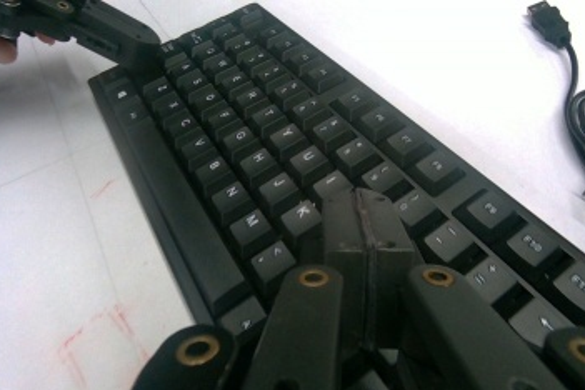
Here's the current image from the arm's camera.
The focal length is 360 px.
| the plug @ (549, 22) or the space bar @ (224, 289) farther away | plug |
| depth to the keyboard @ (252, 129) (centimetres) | 19 |
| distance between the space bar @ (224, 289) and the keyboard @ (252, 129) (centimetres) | 9 |
